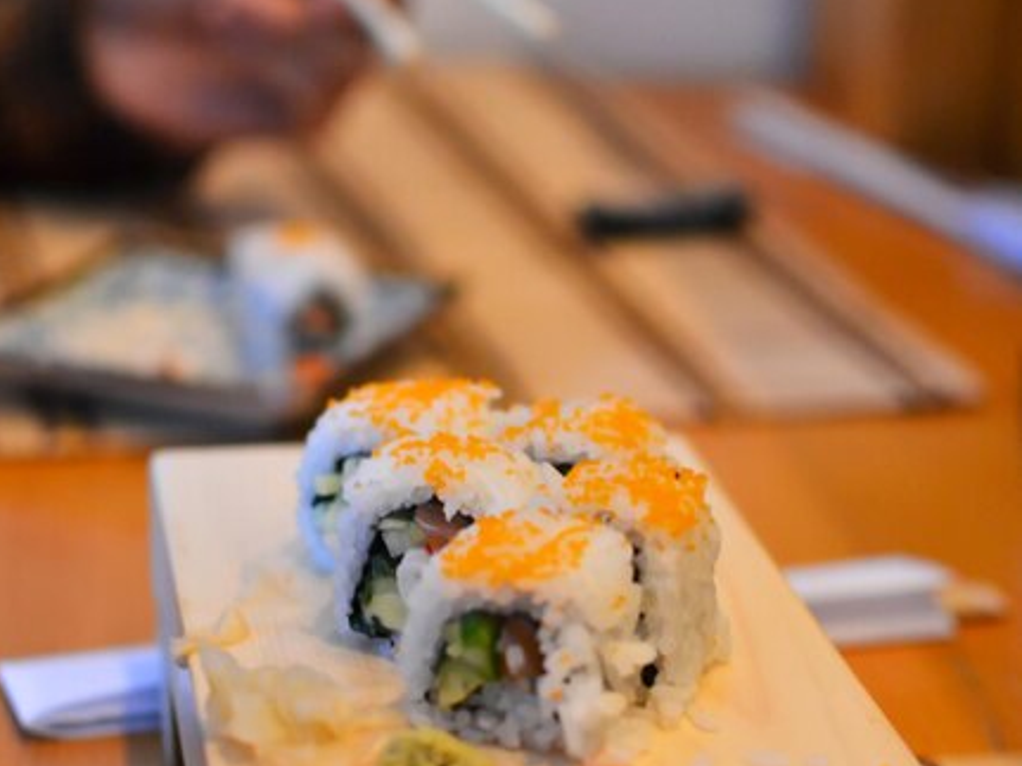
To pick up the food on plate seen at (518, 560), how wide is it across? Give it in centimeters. That'd be about 8.2 cm.
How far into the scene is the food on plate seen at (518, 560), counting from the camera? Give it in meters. About 0.591 m from the camera.
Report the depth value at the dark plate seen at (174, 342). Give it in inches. 35.0 in, roughly.
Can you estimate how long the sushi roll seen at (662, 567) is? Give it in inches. Around 2.1 in long.
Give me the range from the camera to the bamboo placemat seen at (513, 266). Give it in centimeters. I'd say 99.2 cm.
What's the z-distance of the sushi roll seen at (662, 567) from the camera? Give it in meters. Close to 0.605 m.
